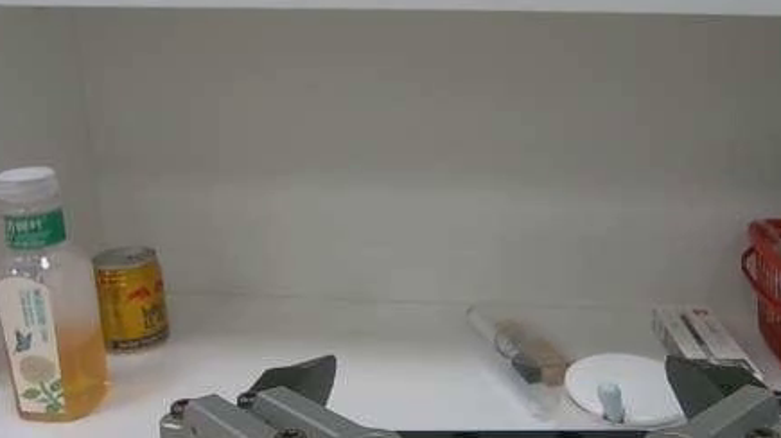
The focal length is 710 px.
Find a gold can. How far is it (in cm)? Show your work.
Position in the image: (130, 279)
Endpoints: (125, 249), (138, 348)
Span in the image = √((138 - 125)² + (348 - 249)²) = 100 px
Actual span ≈ 9.8 cm
Distance from the camera = focal length × actual span / span in the image = 710 × 9.8 / 100 = 69.6 cm
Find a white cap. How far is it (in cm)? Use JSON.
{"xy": [22, 183], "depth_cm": 53.0}
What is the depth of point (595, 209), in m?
0.768
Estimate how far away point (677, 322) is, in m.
0.717
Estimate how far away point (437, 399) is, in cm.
61.7
